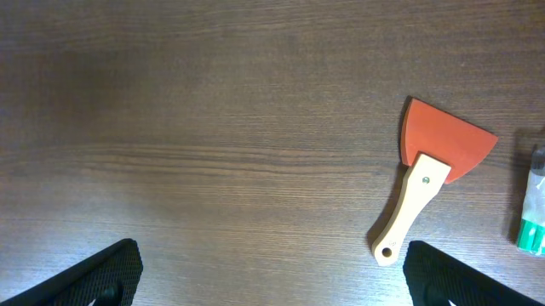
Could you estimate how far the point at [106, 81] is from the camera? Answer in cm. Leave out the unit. 36.9
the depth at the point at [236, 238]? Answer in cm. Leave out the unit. 34.0
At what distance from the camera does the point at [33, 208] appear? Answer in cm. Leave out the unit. 38.2
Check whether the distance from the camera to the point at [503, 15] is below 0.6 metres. yep
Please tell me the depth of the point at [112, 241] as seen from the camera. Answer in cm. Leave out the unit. 36.4
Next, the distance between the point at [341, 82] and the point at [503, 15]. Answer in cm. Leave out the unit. 18.8
